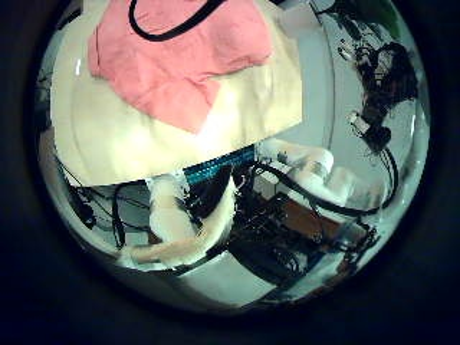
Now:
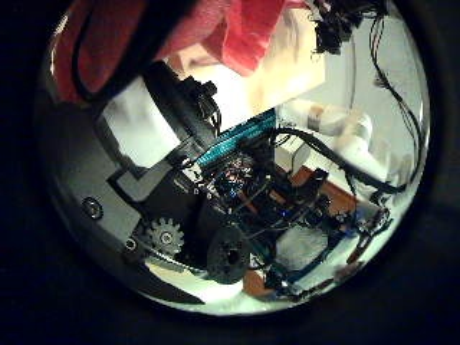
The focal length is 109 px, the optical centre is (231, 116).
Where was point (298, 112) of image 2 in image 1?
[271, 149]
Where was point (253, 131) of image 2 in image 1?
[235, 161]
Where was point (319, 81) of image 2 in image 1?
[296, 121]
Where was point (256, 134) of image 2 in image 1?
[238, 163]
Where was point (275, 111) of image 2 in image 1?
[254, 147]
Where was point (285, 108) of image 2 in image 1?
[262, 145]
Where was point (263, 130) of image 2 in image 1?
[243, 161]
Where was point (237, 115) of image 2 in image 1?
[222, 149]
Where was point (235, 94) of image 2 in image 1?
[222, 134]
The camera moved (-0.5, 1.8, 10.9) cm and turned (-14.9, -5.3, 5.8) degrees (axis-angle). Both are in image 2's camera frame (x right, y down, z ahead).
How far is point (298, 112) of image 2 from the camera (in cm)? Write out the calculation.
Same point in image 1: (271, 149)
Lens distortion: too large to triangulate
Depth by eye ≈ 33.2 cm
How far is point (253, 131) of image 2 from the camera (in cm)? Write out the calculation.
Same point in image 1: (235, 161)
Lens distortion: small
Corrected for the turn = (235, 161) rotated by (14.9, 5.3, -5.8) degrees = (247, 130)
Shift in x = 247 − 253 = -6 px, too small to triangulate
Depth by eye ≈ 38.4 cm
